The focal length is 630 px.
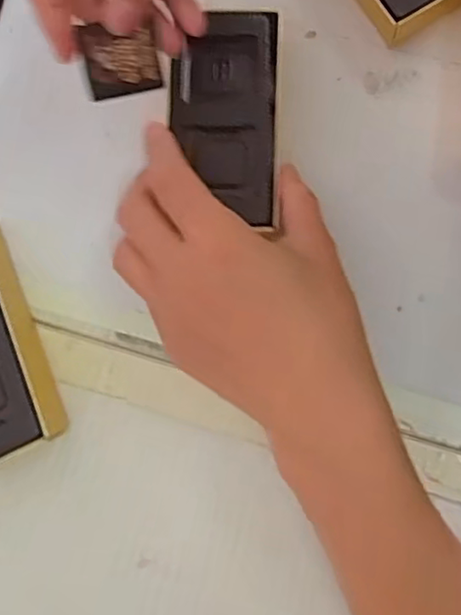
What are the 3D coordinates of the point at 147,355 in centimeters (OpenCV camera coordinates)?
(-4.0, 1.9, 33.1)

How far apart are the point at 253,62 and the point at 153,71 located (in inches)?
2.48

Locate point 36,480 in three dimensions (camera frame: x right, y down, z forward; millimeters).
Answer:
(-93, 77, 343)

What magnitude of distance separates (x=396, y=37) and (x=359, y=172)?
78 millimetres

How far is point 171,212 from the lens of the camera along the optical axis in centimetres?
26.3

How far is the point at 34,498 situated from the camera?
13.47 inches

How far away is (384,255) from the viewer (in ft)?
1.06

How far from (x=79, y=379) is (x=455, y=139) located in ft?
0.75

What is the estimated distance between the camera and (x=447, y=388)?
0.32m

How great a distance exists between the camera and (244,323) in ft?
0.82

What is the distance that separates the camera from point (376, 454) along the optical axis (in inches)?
9.92

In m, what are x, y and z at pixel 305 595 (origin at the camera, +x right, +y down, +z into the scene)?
(0.037, 0.127, 0.333)

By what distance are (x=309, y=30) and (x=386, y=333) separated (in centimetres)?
16.8

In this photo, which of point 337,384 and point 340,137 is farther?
point 340,137

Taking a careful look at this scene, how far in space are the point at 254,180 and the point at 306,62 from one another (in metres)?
0.08

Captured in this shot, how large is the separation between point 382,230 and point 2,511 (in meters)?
0.23

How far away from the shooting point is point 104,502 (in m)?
0.34

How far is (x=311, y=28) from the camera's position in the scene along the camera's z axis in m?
0.32

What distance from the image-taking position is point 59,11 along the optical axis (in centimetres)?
24.5
